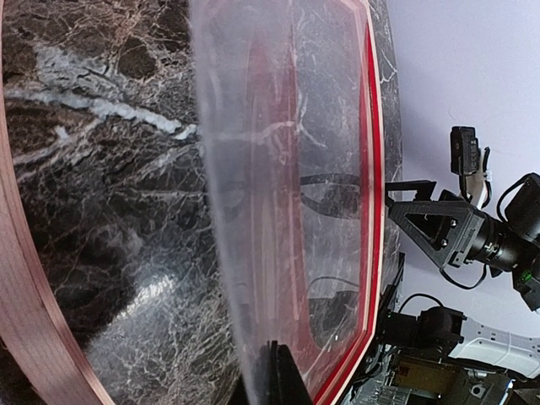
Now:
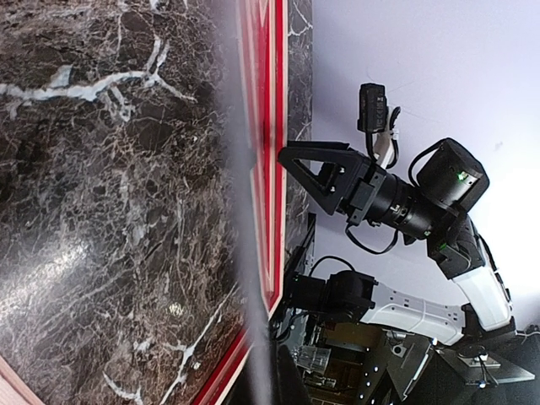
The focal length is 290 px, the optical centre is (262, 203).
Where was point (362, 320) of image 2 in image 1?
[450, 355]
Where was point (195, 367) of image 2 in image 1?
hidden
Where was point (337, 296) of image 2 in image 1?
[428, 331]
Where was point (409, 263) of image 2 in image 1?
[493, 298]
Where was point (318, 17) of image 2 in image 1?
[399, 61]
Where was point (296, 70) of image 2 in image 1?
[389, 115]
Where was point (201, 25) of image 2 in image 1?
[325, 80]
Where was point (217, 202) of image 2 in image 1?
[338, 239]
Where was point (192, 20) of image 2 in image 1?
[320, 75]
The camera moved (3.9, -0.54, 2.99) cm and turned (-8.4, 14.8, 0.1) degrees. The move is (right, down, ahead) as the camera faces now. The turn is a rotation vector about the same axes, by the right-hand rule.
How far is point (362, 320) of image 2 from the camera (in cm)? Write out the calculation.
Same point in image 1: (450, 355)
Lens distortion: too large to triangulate
Estimated depth ~ 44.1 cm
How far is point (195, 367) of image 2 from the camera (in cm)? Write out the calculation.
Same point in image 1: hidden, so can't triangulate
Estimated depth ~ 24.0 cm
